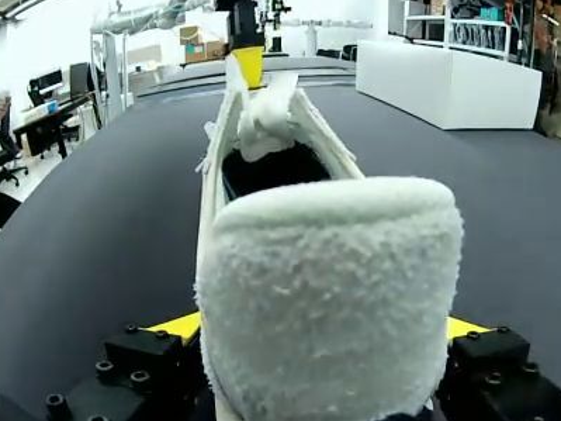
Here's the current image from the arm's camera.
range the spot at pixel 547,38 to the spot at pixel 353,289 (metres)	3.79
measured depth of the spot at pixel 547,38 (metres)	1.77
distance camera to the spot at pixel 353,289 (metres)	0.05
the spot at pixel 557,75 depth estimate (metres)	2.10
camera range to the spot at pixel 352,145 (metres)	0.38
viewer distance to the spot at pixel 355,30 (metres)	3.57
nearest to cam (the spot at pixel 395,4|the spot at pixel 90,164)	spot at pixel 90,164
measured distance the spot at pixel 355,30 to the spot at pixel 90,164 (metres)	4.25
